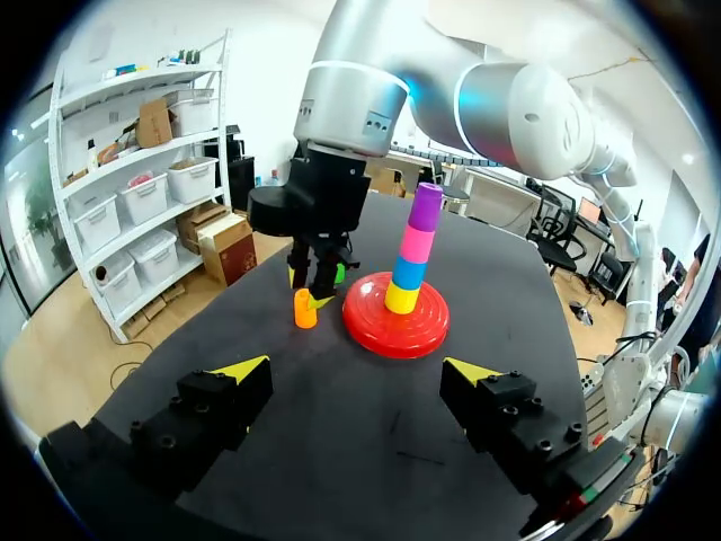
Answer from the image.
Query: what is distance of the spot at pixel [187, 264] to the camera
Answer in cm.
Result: 131.5 cm
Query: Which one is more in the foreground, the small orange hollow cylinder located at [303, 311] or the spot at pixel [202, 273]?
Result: the small orange hollow cylinder located at [303, 311]
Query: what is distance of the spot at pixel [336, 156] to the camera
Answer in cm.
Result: 19.6 cm
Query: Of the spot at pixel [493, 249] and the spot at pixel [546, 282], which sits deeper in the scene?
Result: the spot at pixel [493, 249]
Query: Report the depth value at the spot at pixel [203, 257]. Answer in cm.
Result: 138.1 cm
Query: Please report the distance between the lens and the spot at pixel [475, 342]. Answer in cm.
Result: 35.0 cm
